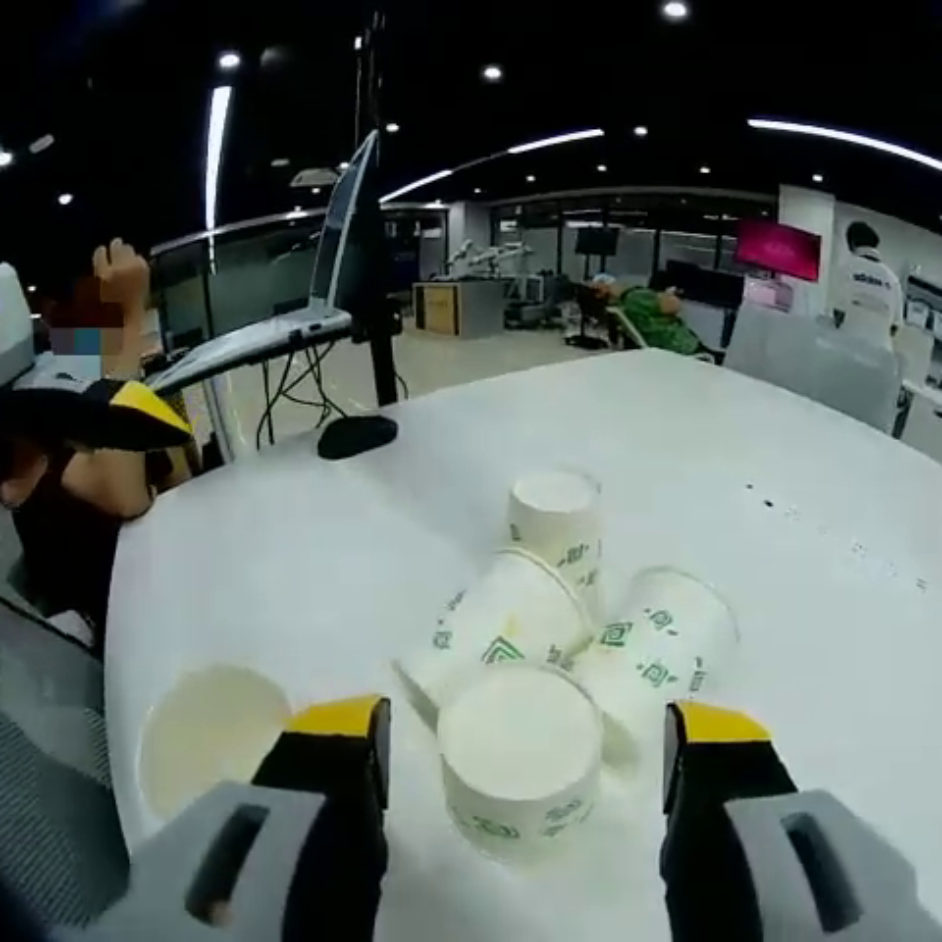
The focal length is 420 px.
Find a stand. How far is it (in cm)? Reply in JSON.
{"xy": [383, 366], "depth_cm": 62.6}
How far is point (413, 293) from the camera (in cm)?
477.2
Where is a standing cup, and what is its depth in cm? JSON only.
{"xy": [558, 521], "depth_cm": 22.2}
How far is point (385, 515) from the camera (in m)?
0.361
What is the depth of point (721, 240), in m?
3.647
